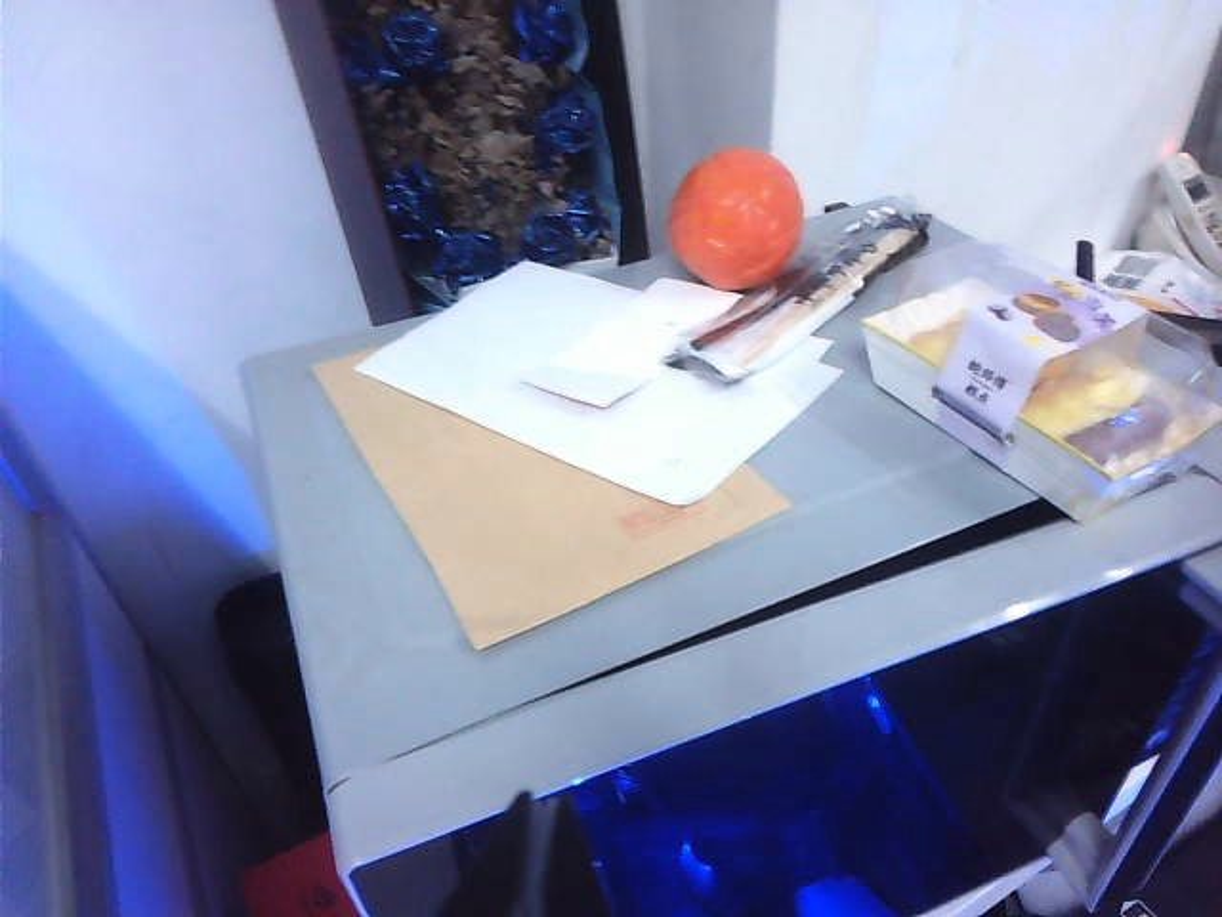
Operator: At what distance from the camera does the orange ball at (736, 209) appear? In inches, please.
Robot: 18 in
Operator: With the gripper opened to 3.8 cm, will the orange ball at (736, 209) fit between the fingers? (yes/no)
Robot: no
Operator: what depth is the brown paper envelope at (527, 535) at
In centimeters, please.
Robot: 36 cm
